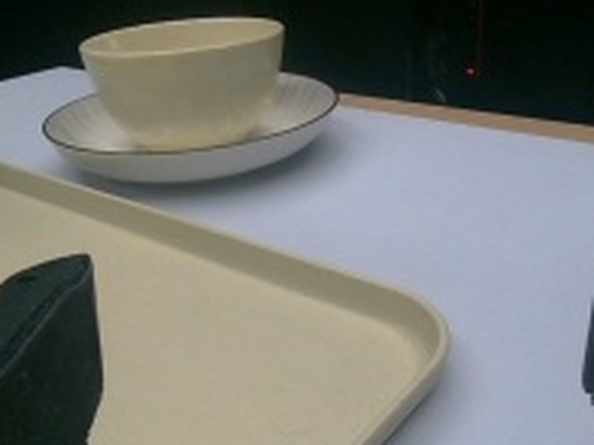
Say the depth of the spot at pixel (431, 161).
around 38 centimeters
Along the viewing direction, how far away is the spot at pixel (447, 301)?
around 25 centimeters
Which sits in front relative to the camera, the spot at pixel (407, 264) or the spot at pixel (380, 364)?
the spot at pixel (380, 364)
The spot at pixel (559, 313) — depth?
around 24 centimeters
